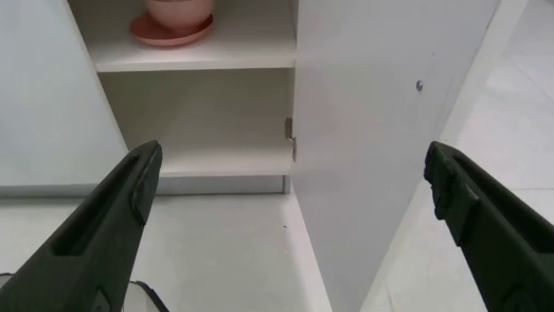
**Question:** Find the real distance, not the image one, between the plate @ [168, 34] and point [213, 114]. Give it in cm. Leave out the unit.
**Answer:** 29.8

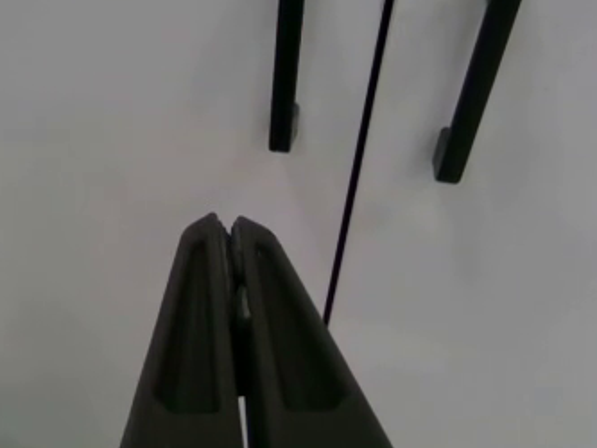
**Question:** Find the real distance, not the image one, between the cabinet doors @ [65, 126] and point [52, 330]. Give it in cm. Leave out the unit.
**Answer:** 19.0

